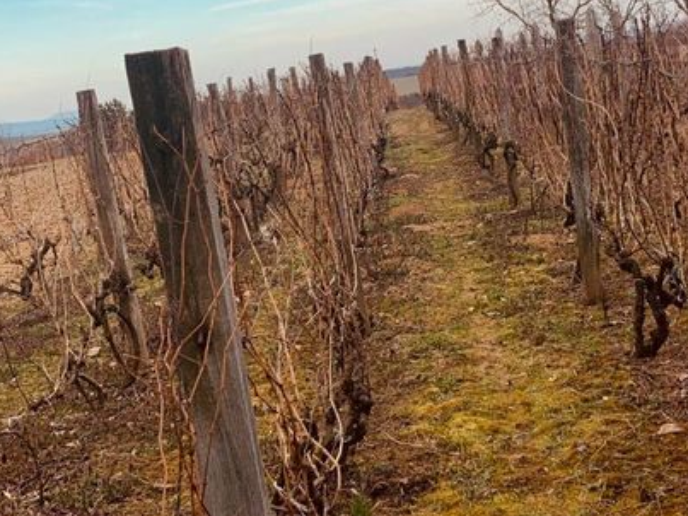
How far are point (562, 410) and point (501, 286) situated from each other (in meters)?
2.94

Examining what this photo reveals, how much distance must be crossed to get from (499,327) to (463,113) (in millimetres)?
13204

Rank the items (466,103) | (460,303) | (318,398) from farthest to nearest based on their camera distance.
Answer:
(466,103) > (460,303) > (318,398)

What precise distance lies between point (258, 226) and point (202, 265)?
9244 mm

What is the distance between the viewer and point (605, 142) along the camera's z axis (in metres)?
6.56

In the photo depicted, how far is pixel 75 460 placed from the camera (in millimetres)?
5701

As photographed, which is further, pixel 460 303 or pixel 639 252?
pixel 460 303

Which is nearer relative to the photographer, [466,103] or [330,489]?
[330,489]

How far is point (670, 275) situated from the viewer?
16.4ft

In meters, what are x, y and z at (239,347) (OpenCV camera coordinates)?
(-0.23, 0.20, 2.10)

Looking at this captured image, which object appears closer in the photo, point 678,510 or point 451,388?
point 678,510

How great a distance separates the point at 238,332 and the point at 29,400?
4838 millimetres

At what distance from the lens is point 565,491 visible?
4.21 metres

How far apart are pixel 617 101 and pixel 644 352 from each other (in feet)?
5.28

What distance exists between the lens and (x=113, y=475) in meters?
5.29

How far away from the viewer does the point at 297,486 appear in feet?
9.69

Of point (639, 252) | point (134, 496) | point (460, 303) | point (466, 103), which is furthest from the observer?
point (466, 103)

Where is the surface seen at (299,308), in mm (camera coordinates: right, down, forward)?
(-393, 450, 8506)

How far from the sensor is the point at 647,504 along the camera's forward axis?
12.9 feet

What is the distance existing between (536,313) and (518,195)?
531cm

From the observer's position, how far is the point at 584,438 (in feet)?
15.5

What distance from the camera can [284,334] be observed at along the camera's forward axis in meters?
2.65

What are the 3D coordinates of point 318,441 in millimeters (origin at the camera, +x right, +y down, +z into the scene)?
(-75, 573, 2948)
